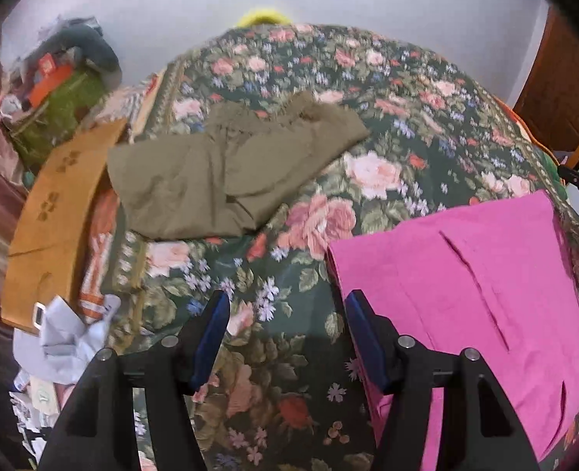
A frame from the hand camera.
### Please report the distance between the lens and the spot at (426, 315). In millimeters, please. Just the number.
118

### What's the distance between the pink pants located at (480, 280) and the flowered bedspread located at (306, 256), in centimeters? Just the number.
12.9

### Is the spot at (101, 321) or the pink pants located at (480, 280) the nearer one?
pink pants located at (480, 280)

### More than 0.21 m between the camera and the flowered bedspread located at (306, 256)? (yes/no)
No

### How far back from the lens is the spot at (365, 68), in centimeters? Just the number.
39.8

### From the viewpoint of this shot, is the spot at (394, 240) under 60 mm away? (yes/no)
No

